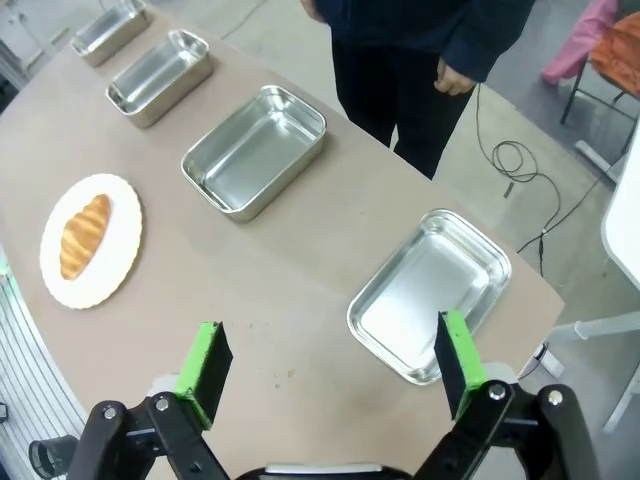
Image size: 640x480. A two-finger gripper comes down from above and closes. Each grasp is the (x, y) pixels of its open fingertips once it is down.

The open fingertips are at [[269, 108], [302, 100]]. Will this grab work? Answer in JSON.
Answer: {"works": false, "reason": "off_balance"}

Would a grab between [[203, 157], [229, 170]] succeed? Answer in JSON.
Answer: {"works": false, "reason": "too_narrow"}

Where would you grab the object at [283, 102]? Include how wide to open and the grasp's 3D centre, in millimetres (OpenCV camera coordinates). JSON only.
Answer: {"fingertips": [[262, 183], [280, 211]], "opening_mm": 48, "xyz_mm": [-64, -64, 460]}

